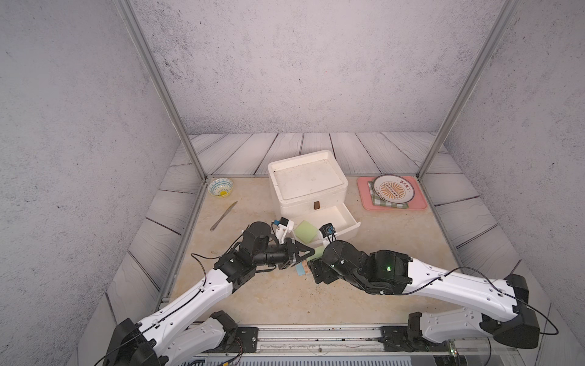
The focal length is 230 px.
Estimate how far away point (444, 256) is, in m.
0.95
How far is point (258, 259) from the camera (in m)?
0.61
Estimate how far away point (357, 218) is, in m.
1.07
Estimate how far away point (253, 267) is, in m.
0.58
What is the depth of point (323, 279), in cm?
60.3
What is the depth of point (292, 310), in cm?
81.0
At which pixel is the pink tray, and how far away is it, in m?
(418, 202), 1.112 m
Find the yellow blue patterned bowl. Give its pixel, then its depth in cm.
(220, 187), 117.0 cm
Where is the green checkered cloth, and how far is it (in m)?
(376, 201), 1.104 m
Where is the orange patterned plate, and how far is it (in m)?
(395, 188), 1.160 m
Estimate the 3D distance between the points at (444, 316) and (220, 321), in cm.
59.4
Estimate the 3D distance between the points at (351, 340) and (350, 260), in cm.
44.9
